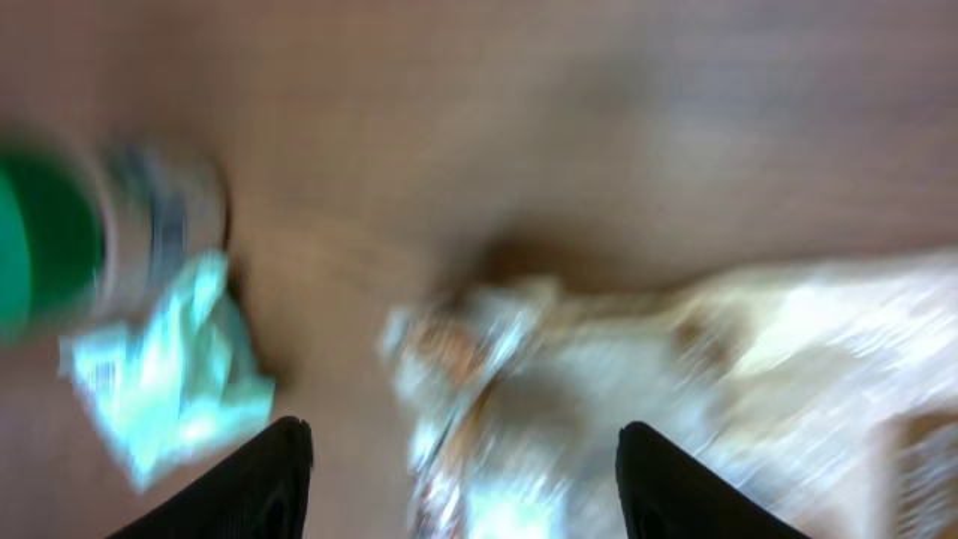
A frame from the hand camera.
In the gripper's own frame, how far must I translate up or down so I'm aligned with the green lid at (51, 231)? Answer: up 0.020 meters
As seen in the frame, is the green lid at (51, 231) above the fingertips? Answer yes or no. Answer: yes
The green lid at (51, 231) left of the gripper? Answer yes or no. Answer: yes
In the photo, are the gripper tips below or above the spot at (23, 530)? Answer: above
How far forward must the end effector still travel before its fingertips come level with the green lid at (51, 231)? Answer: 0.066 meters
